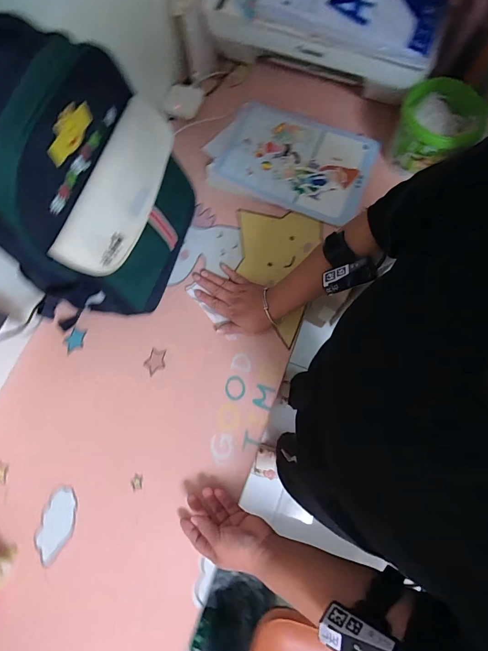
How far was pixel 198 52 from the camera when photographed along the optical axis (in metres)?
0.673

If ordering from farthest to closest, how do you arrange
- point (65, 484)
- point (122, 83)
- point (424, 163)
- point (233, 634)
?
point (233, 634) → point (424, 163) → point (65, 484) → point (122, 83)

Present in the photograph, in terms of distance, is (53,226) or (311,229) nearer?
(53,226)

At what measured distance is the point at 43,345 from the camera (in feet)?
1.914

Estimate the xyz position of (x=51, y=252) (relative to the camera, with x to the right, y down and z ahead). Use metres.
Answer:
(-0.222, -0.085, 0.394)

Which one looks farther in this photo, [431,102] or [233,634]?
[233,634]

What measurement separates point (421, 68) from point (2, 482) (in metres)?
0.951

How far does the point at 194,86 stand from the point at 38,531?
0.865m

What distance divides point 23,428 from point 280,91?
83.2 centimetres

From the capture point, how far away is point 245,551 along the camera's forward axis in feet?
1.422

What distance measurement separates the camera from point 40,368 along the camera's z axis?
0.580 meters

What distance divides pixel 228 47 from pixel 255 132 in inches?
7.75

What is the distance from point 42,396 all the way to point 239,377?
330mm

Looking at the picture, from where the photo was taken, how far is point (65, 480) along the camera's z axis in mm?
548

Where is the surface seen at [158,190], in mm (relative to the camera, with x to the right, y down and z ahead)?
(-125, -198, 494)

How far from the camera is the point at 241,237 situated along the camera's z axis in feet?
2.100

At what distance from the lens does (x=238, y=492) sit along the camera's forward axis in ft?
1.744

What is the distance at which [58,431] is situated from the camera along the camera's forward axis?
56.4cm

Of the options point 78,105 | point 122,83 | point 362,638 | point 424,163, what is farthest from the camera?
point 424,163

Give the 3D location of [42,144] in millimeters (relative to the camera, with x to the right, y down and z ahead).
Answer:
(-204, -184, 342)

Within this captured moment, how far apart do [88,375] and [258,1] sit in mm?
695

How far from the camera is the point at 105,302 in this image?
1.696 ft

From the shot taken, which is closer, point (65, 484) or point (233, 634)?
point (65, 484)
